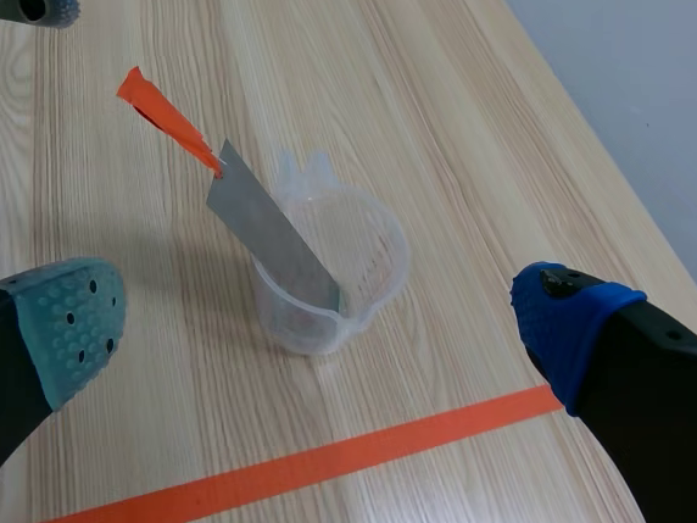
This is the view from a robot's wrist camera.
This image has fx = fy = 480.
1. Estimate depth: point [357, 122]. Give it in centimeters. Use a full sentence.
The estimated depth of point [357, 122] from the camera is 46.0 cm.
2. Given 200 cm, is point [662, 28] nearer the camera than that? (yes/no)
Yes
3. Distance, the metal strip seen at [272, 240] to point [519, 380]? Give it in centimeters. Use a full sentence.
The distance of the metal strip seen at [272, 240] from point [519, 380] is about 21.8 cm.
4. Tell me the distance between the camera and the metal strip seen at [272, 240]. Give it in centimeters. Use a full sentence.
The camera sees the metal strip seen at [272, 240] at a depth of 27.5 cm.
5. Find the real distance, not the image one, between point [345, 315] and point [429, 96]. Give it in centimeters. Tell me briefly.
The distance of point [345, 315] from point [429, 96] is about 28.2 cm.
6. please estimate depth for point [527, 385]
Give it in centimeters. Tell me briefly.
The camera is separated from point [527, 385] by 35.7 cm.
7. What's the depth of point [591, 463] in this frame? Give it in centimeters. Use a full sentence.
The estimated depth of point [591, 463] from the camera is 33.6 cm.
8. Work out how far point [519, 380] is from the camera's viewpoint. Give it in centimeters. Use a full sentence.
From where the picture was taken, point [519, 380] is about 35.7 cm away.
